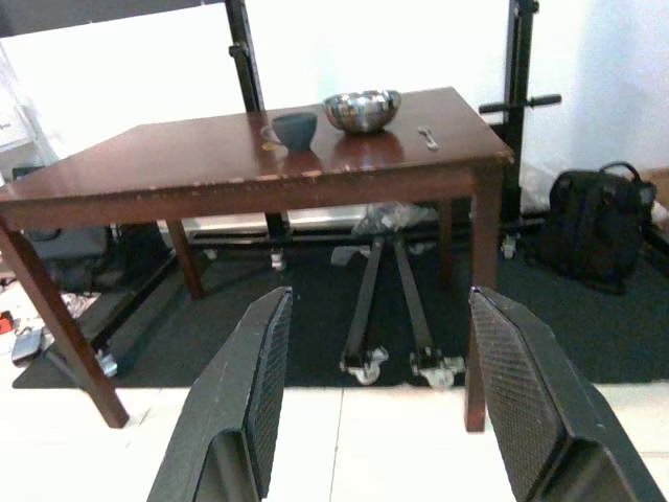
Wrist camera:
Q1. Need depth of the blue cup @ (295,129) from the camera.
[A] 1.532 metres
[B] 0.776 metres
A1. B

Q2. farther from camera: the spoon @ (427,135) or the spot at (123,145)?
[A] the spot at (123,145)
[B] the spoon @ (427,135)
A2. A

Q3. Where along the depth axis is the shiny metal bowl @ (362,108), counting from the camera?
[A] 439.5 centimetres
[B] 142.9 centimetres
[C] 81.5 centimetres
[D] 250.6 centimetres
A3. C

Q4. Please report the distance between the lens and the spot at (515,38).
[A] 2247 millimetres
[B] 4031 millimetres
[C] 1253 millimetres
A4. C

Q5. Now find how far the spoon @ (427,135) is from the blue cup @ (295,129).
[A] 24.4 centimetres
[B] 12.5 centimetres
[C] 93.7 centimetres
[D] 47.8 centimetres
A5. A

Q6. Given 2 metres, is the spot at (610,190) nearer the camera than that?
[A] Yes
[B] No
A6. A

